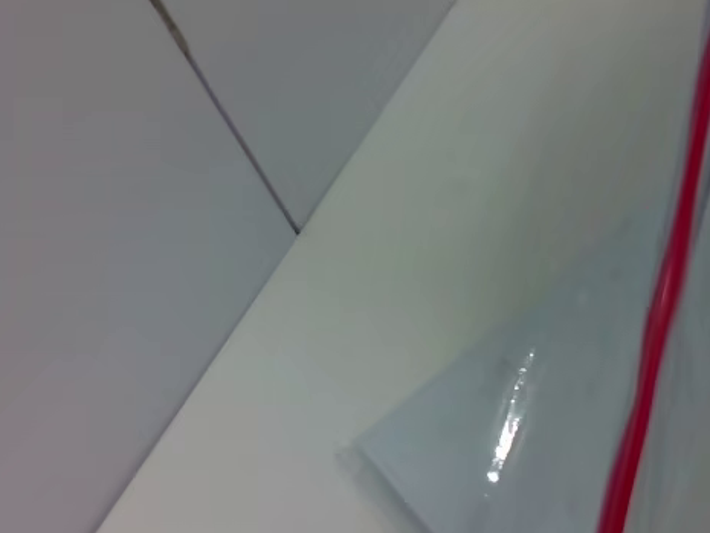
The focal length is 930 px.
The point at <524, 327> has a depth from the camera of 39 cm.
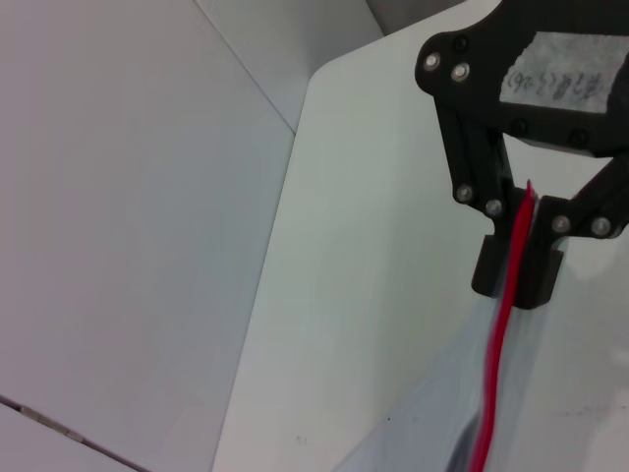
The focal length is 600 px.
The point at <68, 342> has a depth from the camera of 37 cm.
